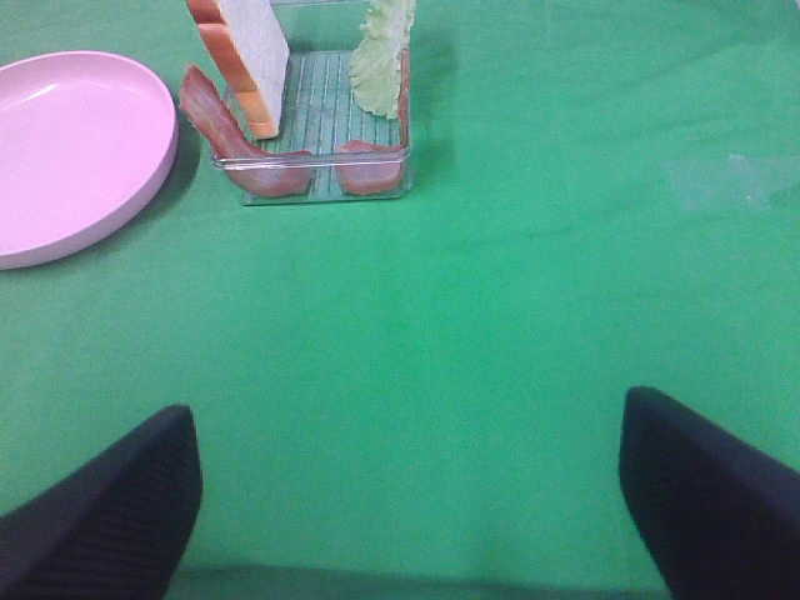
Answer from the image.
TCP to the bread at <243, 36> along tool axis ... 35.0 centimetres
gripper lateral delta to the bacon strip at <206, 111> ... Left 11.5 centimetres
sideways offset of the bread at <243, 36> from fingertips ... Left 9.7 centimetres
